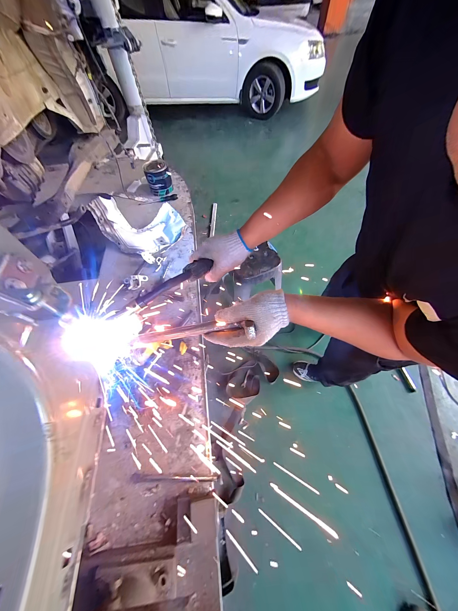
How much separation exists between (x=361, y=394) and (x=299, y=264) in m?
1.00

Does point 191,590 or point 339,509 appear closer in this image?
point 191,590

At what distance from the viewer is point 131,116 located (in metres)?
1.69

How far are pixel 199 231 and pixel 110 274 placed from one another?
1.07 m

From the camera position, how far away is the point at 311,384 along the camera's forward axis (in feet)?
3.94

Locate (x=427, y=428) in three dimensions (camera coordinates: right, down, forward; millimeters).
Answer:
(1096, 673, 1094)

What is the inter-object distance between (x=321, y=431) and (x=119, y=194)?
195.3 cm

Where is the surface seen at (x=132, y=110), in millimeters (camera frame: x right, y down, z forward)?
(-824, -1671, 1677)

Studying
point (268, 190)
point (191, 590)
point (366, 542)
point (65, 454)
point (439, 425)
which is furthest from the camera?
point (268, 190)

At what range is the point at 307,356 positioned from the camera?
126.9cm

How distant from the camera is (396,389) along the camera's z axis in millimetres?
1183

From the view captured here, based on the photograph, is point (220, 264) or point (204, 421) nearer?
point (220, 264)

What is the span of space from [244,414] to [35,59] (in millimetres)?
1703

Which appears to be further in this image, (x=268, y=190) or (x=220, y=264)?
(x=268, y=190)

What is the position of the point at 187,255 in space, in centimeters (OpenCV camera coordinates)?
(-22.8, -27.6, 107.5)

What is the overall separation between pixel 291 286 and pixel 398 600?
1593 mm

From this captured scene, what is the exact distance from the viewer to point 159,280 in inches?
38.30

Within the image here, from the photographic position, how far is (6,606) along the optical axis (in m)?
0.21

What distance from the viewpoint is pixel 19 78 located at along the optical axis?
59.5 cm

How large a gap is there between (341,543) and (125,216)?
6.512 feet

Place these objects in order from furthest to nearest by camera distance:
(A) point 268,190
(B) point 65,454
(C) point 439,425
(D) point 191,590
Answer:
(A) point 268,190 > (C) point 439,425 > (D) point 191,590 > (B) point 65,454

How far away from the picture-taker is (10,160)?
0.65 m

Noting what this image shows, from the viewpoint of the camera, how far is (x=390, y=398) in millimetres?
1171
